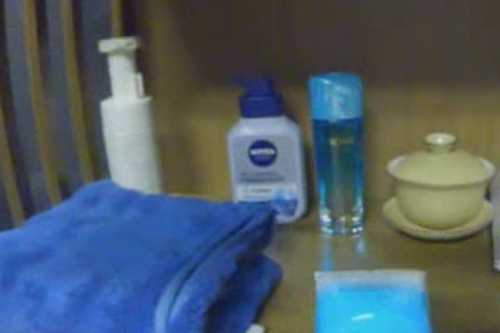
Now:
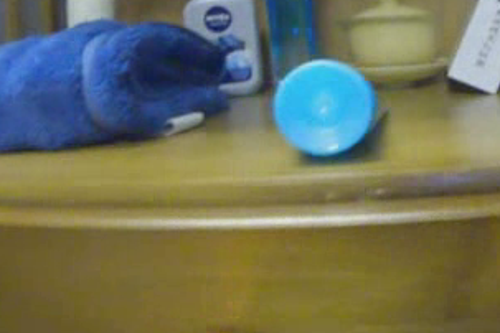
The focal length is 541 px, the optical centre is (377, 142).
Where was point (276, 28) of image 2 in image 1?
[323, 169]
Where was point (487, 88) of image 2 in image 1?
out of view
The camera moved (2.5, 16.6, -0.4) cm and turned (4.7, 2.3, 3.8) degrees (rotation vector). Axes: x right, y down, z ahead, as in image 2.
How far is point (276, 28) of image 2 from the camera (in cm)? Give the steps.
Match in image 1: (323, 169)
Lens distortion: too large to triangulate
Estimated depth ≈ 42.1 cm
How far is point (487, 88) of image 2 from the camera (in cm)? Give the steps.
Match in image 1: out of view, so can't triangulate
Estimated depth ≈ 34.0 cm
